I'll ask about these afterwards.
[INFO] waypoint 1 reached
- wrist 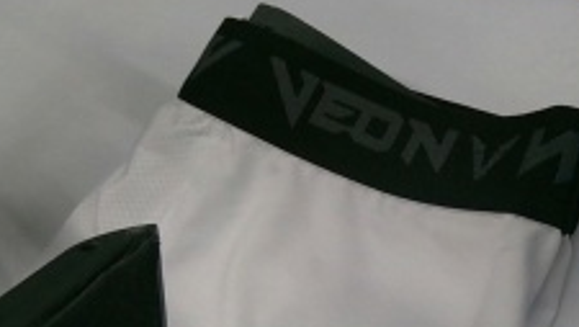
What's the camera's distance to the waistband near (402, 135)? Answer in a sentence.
From where the picture was taken, the waistband near (402, 135) is about 7.2 inches away.

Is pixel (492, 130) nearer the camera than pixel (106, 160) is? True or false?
true

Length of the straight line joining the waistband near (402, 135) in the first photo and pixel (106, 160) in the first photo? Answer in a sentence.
The vector from the waistband near (402, 135) in the first photo to pixel (106, 160) in the first photo has a length of 6.0 inches.

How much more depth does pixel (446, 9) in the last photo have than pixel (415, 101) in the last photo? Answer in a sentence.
The distance from the camera to pixel (446, 9) in the last photo exceeds that to pixel (415, 101) in the last photo by 2.6 inches.

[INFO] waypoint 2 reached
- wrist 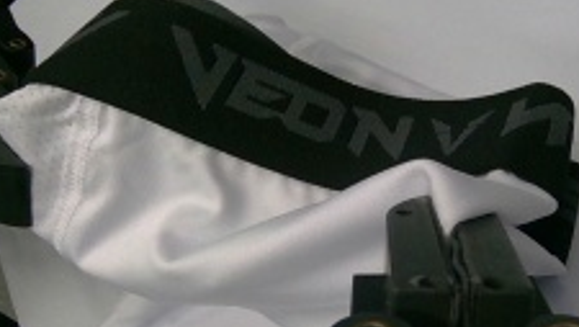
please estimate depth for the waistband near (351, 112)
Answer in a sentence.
In this image, the depth of the waistband near (351, 112) is roughly 6.5 inches.

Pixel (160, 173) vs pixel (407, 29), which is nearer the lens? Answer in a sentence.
When pixel (160, 173) and pixel (407, 29) are compared by distance to the camera, the closer is pixel (160, 173).

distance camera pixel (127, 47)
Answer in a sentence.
The picture puts pixel (127, 47) at a depth of 6.2 inches.

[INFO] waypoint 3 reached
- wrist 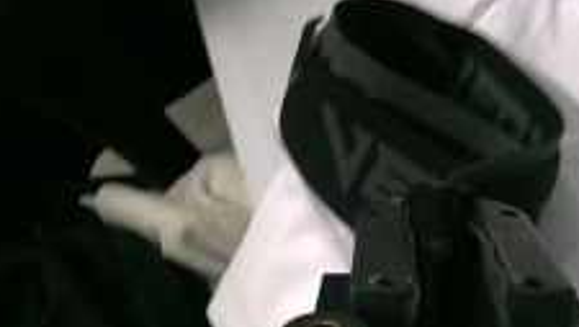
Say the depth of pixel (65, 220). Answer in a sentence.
From where the picture was taken, pixel (65, 220) is about 57.3 inches away.

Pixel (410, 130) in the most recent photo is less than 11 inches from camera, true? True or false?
true

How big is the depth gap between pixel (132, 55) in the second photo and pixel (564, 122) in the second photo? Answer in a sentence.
Depth-wise, pixel (132, 55) in the second photo exceeds pixel (564, 122) in the second photo by 1.6 inches.

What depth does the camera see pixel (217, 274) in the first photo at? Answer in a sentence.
Pixel (217, 274) in the first photo lies at roughly 8.1 inches from the camera.

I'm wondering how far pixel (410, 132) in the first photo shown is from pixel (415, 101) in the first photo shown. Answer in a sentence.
A straight line from pixel (415, 101) in the first photo shown to pixel (410, 132) in the first photo shown would be 0.5 inches long.

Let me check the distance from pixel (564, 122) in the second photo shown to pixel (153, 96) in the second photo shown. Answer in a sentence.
Going straight from pixel (564, 122) in the second photo shown to pixel (153, 96) in the second photo shown covers 4.1 inches.

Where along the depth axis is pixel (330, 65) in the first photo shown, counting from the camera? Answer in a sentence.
The distance between the camera and pixel (330, 65) in the first photo shown comes out to 7.8 inches.

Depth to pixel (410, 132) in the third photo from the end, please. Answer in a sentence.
The scene depth at pixel (410, 132) in the third photo from the end is 7.2 inches.

